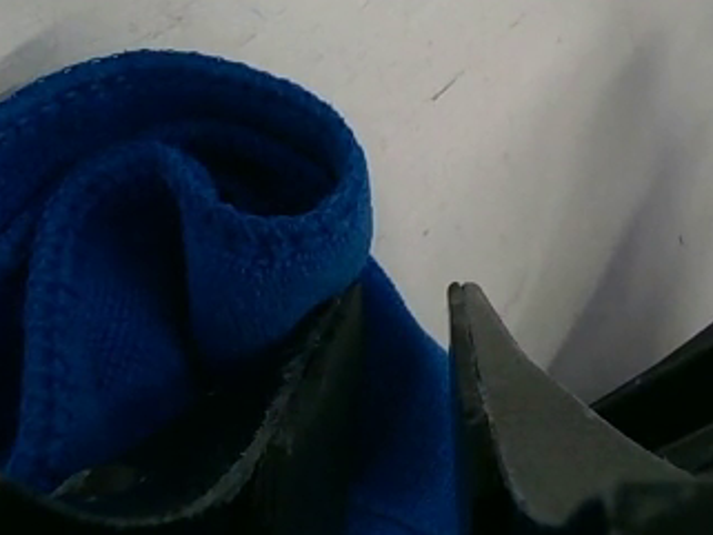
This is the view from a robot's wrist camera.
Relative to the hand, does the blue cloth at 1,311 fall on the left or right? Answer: left
